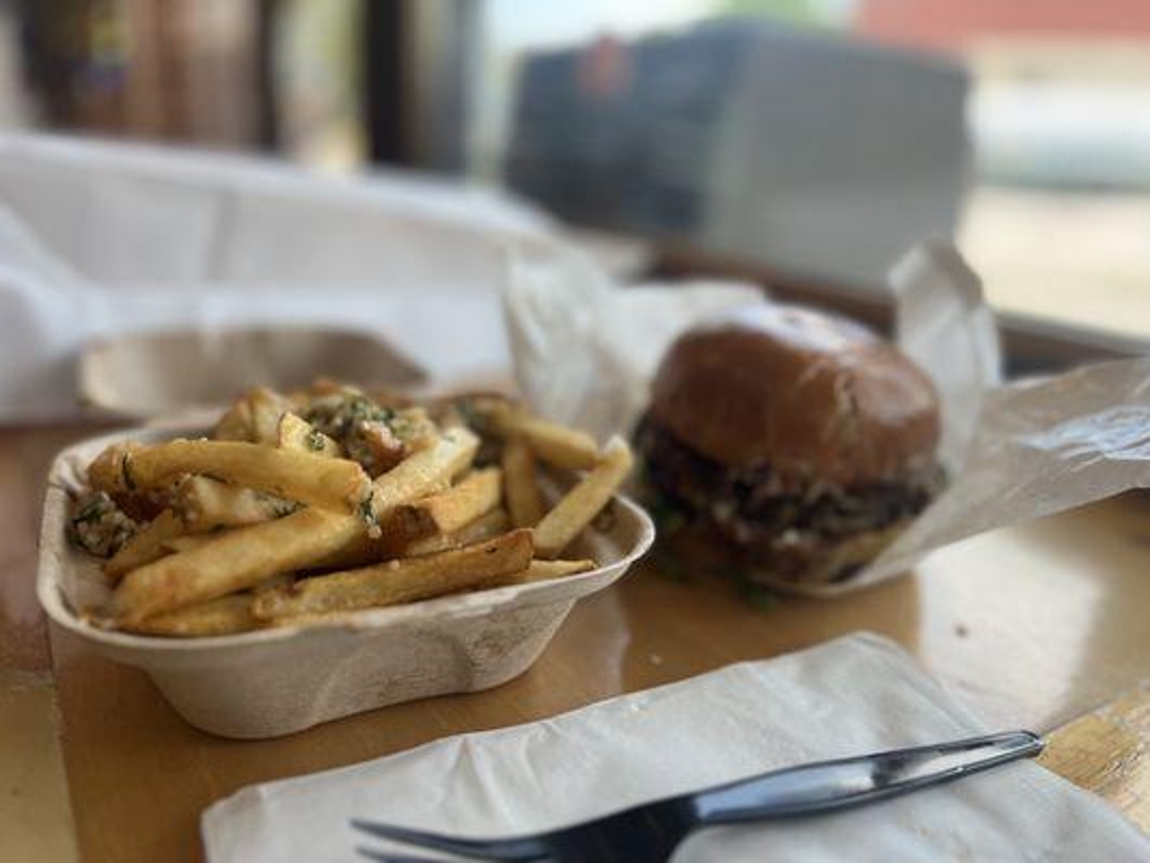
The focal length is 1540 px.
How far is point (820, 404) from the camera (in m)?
0.52
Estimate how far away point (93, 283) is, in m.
0.73
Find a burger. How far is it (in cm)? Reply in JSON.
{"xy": [788, 445], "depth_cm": 52.4}
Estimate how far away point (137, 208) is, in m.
0.75
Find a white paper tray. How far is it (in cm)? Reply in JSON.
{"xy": [339, 648], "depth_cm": 39.9}
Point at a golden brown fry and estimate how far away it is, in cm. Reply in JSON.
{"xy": [283, 538], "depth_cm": 40.2}
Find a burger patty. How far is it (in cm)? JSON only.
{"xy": [775, 499], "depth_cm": 52.8}
